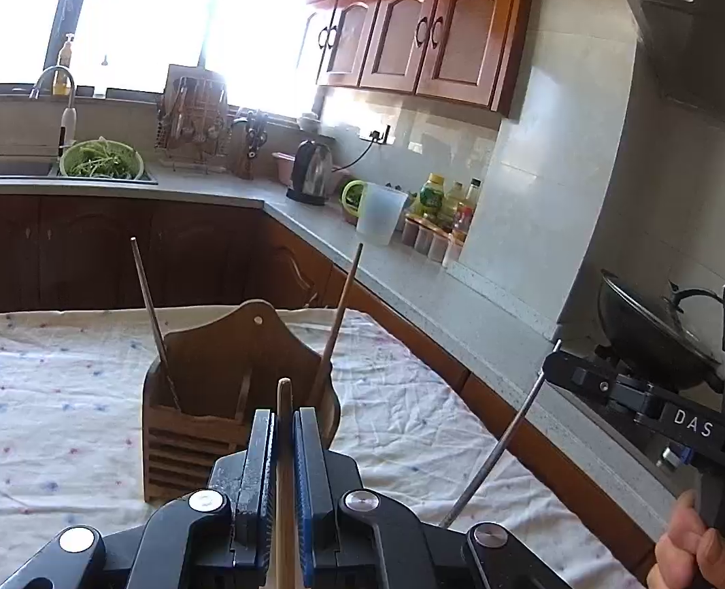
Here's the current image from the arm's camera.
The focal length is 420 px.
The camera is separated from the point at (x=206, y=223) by 1.258 meters.
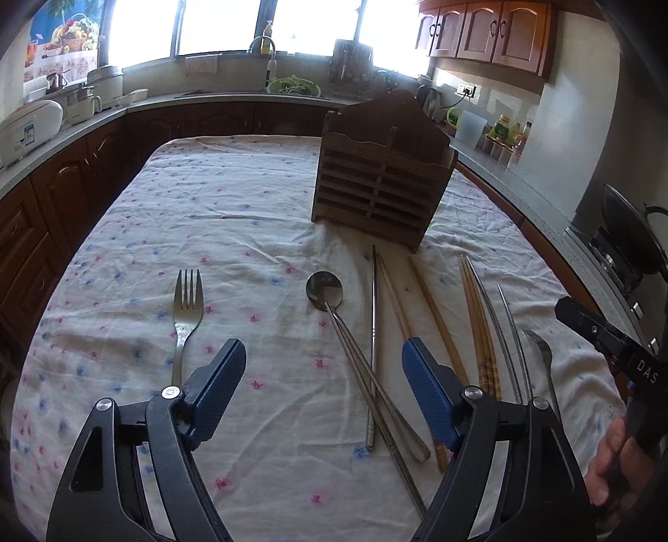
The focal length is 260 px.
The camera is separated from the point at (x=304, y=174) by 0.421 meters.
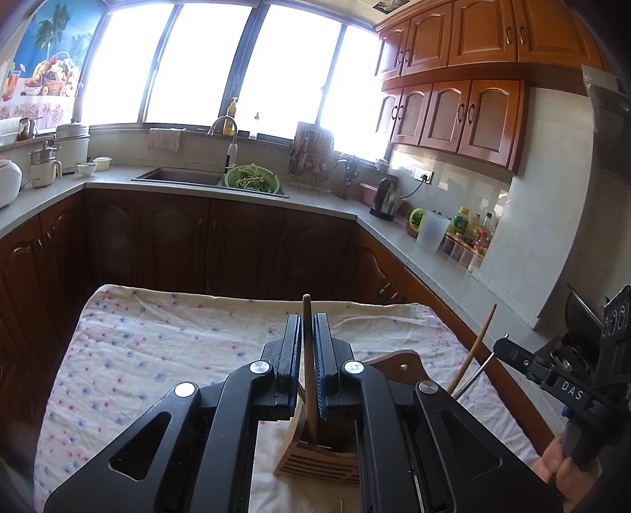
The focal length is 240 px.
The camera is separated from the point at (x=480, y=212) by 1.001 meters.
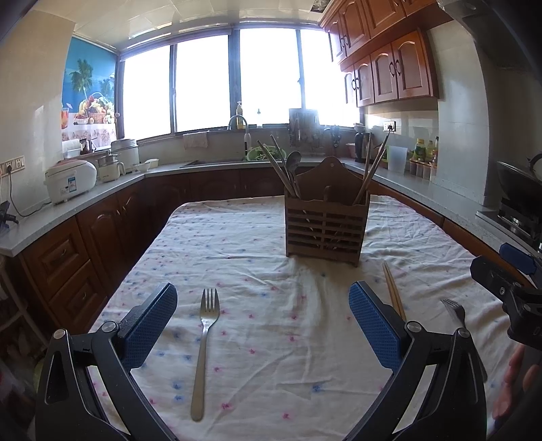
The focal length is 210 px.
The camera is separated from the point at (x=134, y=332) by 0.060 meters.
